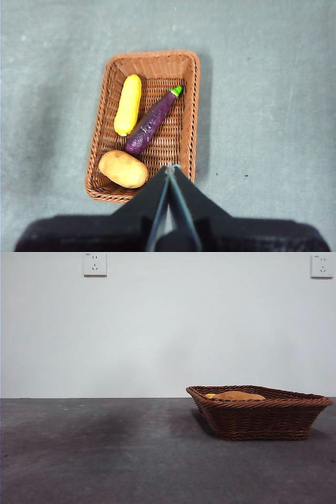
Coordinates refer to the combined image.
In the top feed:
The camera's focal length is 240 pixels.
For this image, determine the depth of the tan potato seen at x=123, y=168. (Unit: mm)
405
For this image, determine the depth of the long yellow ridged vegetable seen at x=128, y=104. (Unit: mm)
458
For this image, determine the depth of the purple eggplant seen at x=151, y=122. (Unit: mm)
439
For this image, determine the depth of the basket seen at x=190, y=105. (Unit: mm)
432
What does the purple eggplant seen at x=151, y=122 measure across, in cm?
3.3
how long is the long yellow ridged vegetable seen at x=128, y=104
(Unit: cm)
13.0
